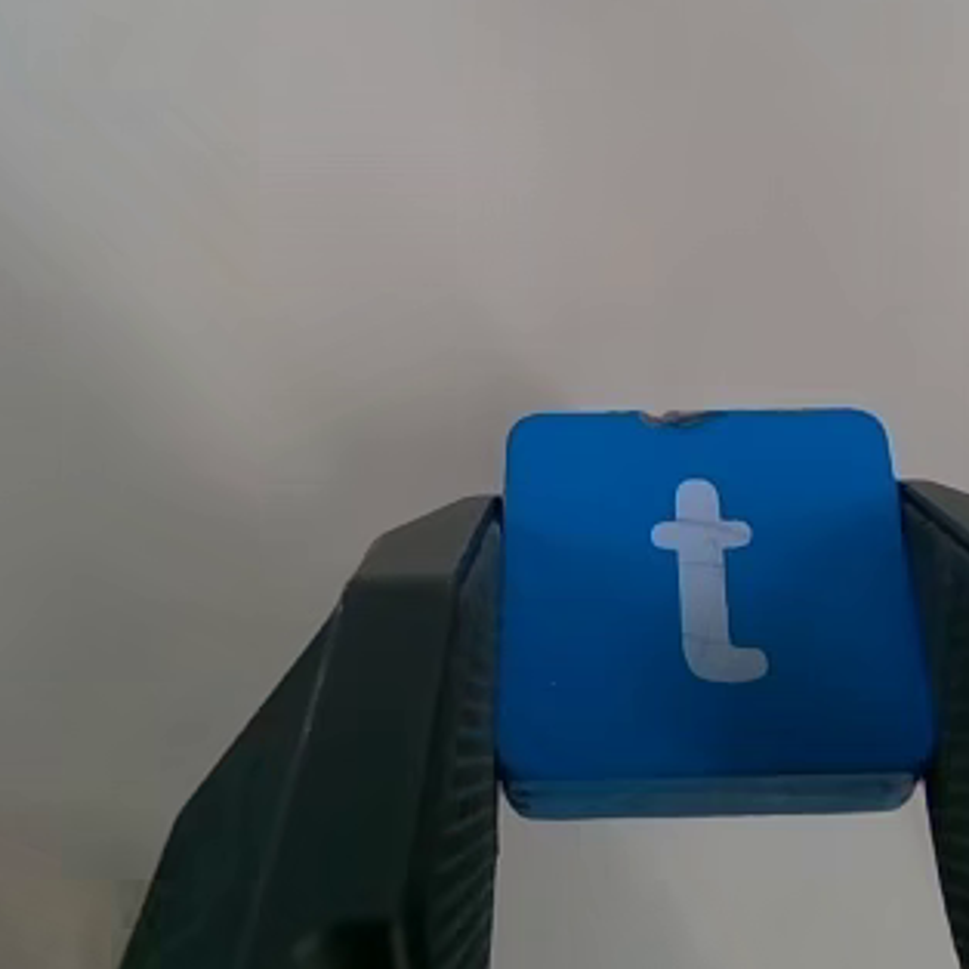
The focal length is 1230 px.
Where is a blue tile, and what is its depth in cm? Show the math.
Position in the image: (711, 643)
Opposite edges: (714, 415), (714, 813)
Span in pixels = 813 − 415 = 398 px
Actual span ≈ 3.2 cm
Distance = focal length × actual span / span in pixels = 1230 × 3.2 / 398 = 9.9 cm
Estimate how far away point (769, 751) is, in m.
0.085
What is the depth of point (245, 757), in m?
0.066
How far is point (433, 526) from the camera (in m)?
0.092
